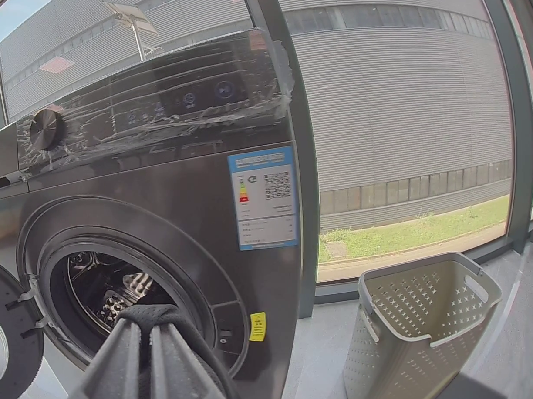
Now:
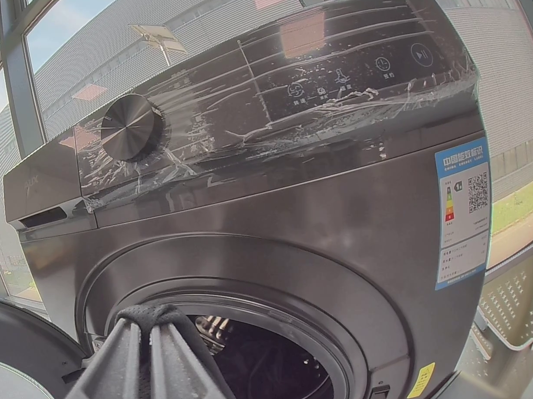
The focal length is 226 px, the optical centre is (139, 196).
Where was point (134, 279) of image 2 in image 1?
[55, 227]
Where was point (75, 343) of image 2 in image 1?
[17, 281]
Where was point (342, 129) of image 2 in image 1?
[156, 139]
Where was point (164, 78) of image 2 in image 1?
[68, 99]
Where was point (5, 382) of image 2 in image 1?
out of view
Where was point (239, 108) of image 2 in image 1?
[101, 123]
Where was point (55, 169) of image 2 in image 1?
[3, 150]
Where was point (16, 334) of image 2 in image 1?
out of view
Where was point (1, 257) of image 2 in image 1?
out of view
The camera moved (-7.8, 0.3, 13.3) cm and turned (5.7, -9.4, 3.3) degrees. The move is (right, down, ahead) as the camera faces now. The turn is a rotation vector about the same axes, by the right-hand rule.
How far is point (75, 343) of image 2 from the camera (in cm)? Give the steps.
In image 1: (17, 281)
Lens distortion: too large to triangulate
Depth by eye ≈ 31.0 cm
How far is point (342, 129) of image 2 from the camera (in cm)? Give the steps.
In image 1: (156, 139)
Lens distortion: too large to triangulate
Depth by eye ≈ 11.4 cm
